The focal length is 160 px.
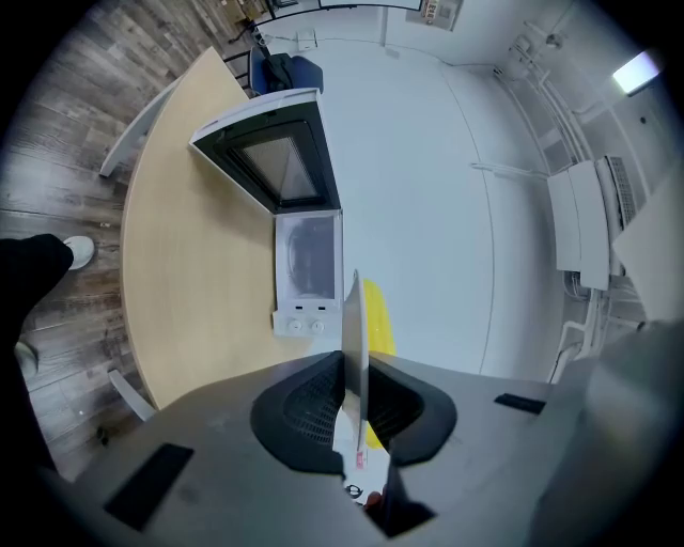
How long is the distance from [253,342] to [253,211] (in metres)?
0.362

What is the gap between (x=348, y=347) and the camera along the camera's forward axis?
0.102 metres

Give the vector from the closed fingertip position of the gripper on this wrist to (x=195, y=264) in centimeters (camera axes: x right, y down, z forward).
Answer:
(-26.9, -6.8, 11.4)

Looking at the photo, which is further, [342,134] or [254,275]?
[342,134]

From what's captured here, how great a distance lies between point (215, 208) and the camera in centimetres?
26.0

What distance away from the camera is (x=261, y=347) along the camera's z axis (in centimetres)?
42.5

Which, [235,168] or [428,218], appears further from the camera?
[428,218]

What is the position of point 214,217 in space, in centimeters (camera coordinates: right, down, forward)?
(-25.7, -11.0, 26.1)

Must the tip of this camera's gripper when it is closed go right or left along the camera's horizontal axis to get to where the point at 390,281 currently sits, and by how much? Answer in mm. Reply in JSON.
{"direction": "right", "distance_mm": 288}

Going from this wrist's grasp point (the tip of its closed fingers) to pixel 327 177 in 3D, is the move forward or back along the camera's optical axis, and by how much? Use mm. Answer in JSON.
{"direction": "forward", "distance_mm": 215}

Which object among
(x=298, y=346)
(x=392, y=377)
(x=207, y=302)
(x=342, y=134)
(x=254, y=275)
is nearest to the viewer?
(x=392, y=377)

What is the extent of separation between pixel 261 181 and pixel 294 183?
79mm

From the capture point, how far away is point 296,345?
0.704m

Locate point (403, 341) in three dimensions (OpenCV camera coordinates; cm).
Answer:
(40.5, 46.7, 100.9)

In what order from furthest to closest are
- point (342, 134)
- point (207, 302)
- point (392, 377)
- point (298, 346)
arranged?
1. point (342, 134)
2. point (298, 346)
3. point (207, 302)
4. point (392, 377)

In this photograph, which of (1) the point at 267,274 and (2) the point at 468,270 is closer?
(1) the point at 267,274

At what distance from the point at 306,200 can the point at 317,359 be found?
1.409 feet

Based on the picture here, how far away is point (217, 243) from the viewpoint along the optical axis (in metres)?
0.277

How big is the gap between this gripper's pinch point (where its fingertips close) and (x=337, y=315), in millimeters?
356

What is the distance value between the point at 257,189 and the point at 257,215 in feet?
0.295

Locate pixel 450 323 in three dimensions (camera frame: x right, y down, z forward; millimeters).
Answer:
(748, 356, 985)

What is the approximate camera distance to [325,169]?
29.7 centimetres

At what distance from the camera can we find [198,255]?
231mm

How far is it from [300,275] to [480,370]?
5.225 feet

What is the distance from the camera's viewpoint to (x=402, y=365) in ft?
0.262

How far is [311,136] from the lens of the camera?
0.691ft

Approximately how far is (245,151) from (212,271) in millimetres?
237
